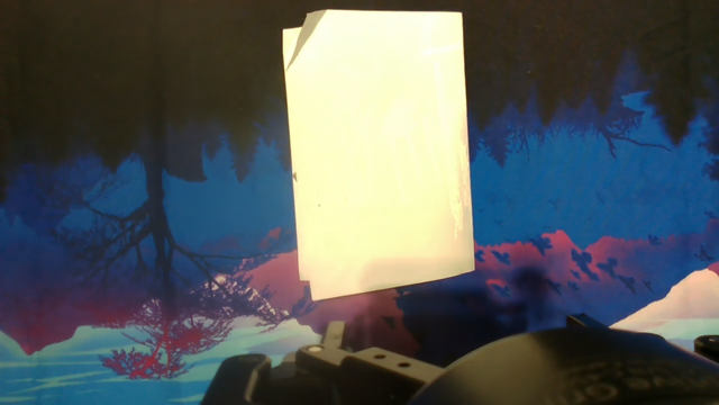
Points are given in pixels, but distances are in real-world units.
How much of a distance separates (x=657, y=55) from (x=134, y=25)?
0.435 meters

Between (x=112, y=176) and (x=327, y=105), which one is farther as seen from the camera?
(x=112, y=176)

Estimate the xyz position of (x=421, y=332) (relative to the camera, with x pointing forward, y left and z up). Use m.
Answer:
(0.428, -0.046, -0.108)

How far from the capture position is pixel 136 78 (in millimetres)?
424

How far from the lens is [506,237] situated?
1.399ft

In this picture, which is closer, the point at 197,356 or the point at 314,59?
the point at 314,59

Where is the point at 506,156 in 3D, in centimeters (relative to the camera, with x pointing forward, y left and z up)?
(42.5, -11.6, 4.0)

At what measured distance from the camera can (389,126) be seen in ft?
1.309

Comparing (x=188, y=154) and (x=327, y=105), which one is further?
(x=188, y=154)

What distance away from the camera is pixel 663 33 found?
0.422 m

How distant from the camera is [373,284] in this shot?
1.239 ft

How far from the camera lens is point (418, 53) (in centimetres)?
41.8

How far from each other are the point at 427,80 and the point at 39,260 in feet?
1.171

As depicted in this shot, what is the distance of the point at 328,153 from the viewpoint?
37.9cm

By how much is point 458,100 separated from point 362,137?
0.304 feet

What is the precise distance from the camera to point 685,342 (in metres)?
0.428

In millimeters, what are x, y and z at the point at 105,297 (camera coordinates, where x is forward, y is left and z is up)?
(428, 219, -78)

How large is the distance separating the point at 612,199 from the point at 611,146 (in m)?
0.044

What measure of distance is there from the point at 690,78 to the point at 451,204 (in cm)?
22.6

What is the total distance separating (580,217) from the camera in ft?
1.398

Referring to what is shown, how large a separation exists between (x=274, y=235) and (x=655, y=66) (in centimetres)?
34.6
